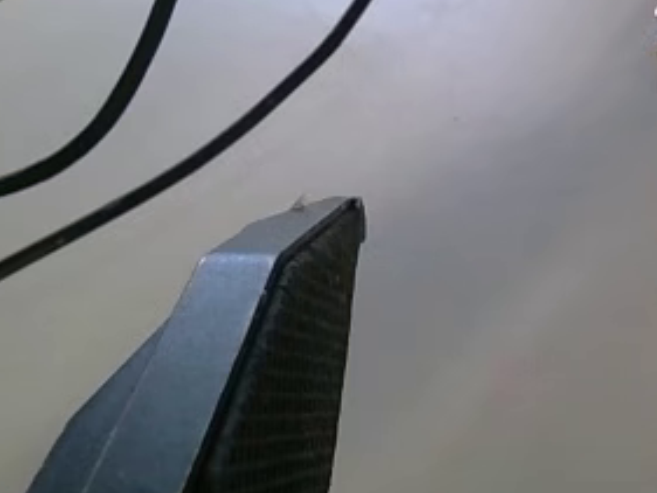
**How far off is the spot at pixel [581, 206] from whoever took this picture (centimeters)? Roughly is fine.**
~32 cm

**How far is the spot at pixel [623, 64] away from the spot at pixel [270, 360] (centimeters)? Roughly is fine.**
~32 cm

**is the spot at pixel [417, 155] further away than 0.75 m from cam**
No

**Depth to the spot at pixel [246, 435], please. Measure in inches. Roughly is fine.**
~3 in

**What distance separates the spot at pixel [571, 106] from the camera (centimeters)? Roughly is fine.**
~35 cm

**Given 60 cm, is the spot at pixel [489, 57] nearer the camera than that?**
Yes

